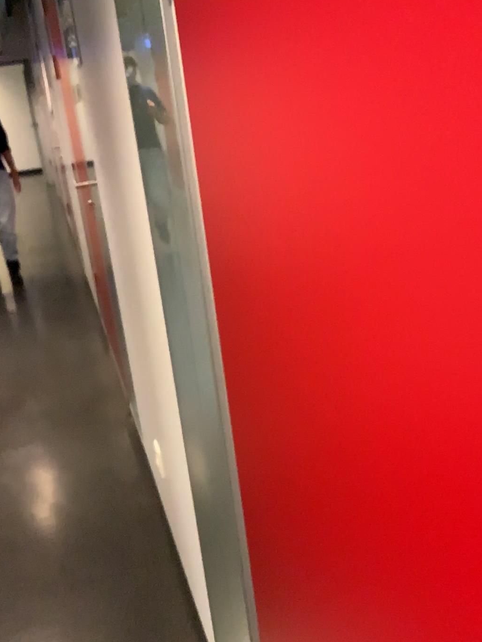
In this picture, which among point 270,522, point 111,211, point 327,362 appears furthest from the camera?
point 111,211

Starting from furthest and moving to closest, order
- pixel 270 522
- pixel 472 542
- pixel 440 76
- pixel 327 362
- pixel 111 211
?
pixel 111 211, pixel 270 522, pixel 327 362, pixel 472 542, pixel 440 76

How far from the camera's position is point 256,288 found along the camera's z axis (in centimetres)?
73

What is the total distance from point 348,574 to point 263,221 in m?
0.31

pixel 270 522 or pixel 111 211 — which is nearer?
pixel 270 522

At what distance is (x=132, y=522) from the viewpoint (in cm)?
257

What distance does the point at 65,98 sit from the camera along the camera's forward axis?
391cm

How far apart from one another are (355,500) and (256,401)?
0.28 m

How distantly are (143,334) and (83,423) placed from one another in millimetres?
1465

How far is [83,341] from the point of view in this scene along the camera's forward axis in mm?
4712

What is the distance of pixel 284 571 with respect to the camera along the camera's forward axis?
2.84 feet

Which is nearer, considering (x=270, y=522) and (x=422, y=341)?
(x=422, y=341)

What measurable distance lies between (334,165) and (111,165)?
1.26m

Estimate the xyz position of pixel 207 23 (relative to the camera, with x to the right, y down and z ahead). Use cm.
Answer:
(-3, -28, 73)

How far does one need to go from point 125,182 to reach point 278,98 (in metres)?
1.15

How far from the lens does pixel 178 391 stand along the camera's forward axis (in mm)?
1605

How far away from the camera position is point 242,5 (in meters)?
0.61

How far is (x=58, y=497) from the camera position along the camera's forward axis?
9.22 ft

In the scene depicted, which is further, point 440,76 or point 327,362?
point 327,362

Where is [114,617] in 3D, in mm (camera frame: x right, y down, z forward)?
(-355, 836, 2128)

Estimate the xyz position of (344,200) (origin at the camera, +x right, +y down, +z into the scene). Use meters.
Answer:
(0.07, -0.08, 0.48)

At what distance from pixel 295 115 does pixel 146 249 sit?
1.28 meters

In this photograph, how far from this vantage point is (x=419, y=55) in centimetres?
36
